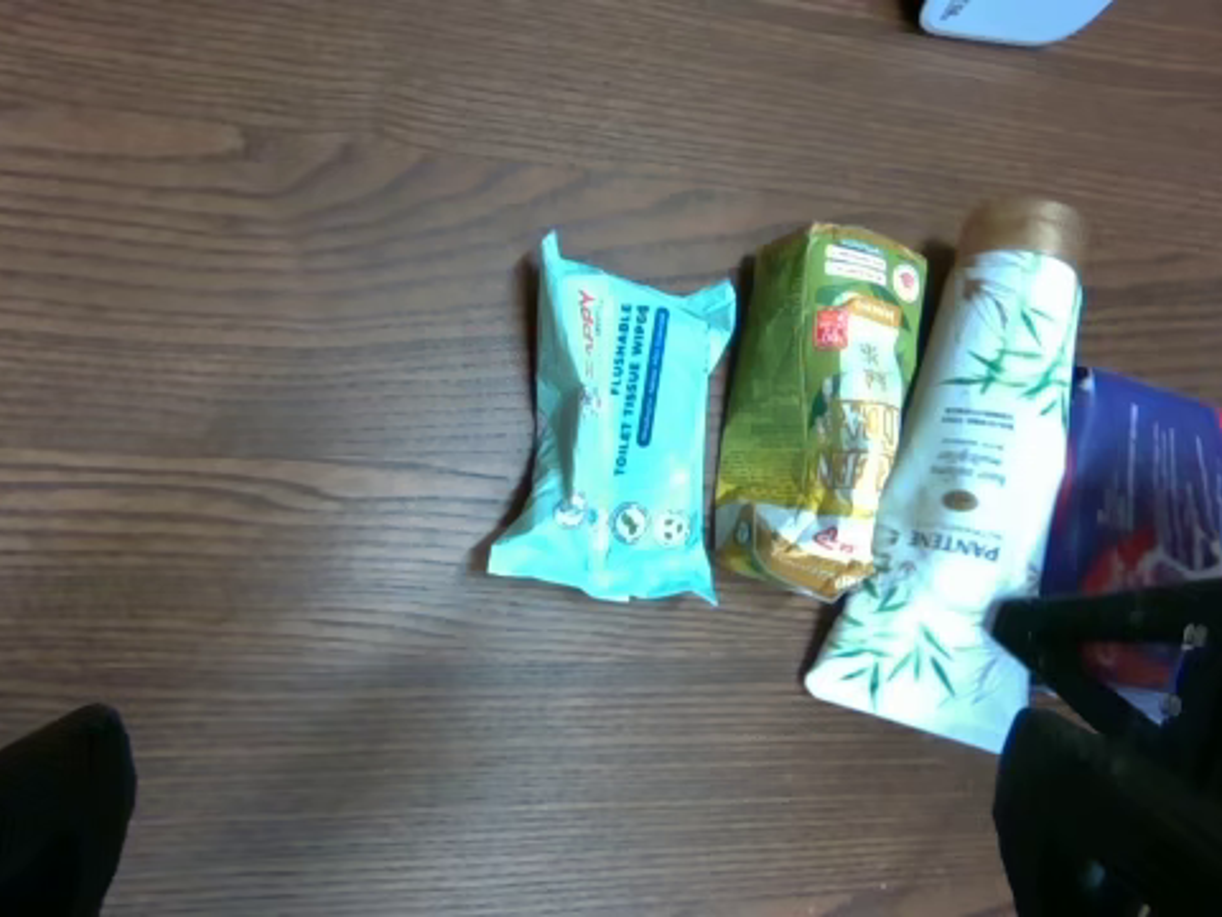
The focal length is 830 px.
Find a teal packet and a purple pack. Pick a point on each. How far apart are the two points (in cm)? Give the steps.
Teal packet: at (607, 533), depth ≈ 28.4 cm
Purple pack: at (1185, 482), depth ≈ 31.0 cm
Offset across the image ≈ 22.2 cm
Depth offset = 31.0 − 28.4 = 2.6 cm
Total distance = √(offset across the image² + depth offset²) = √(22.2² + 2.6²) = 22.4 cm
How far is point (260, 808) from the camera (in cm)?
27.5
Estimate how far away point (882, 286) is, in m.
0.301
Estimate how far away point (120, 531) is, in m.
0.275
